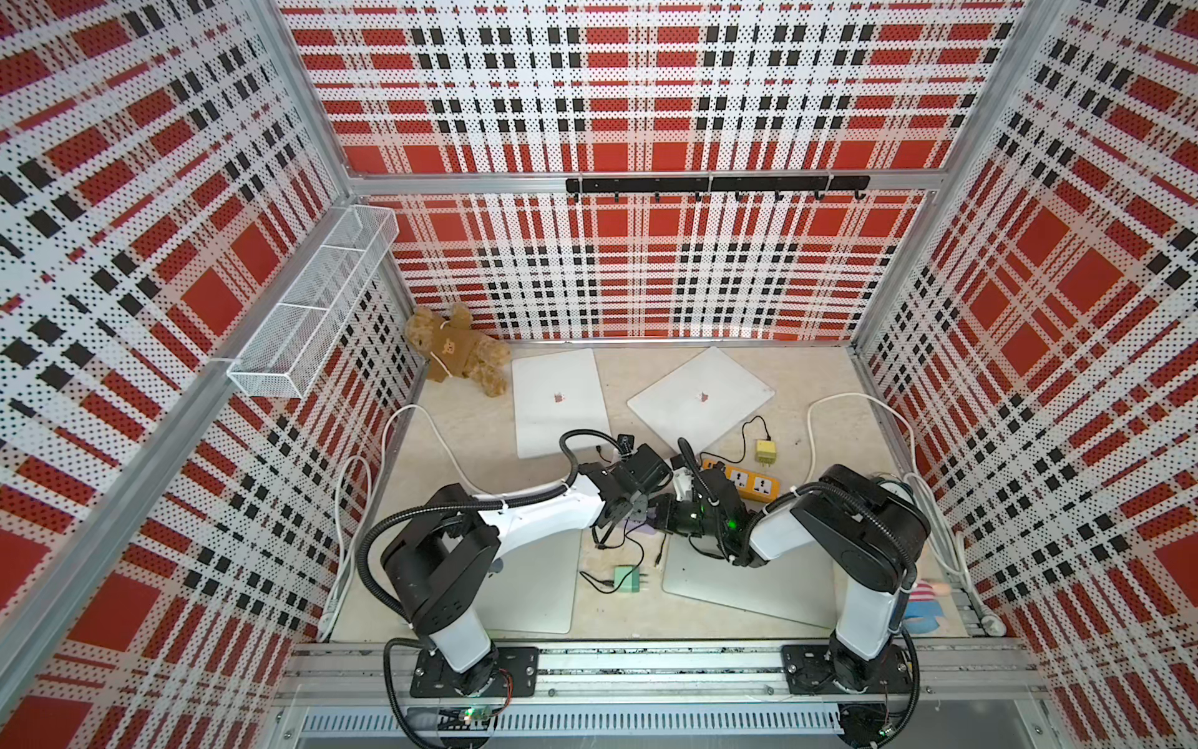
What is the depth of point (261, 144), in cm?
71.7
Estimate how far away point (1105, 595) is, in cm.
64.1
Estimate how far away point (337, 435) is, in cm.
90.8
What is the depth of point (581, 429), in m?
0.78
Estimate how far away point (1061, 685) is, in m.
0.71
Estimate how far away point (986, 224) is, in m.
0.84
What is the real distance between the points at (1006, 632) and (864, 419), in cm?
46.4
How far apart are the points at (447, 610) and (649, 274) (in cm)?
87.9
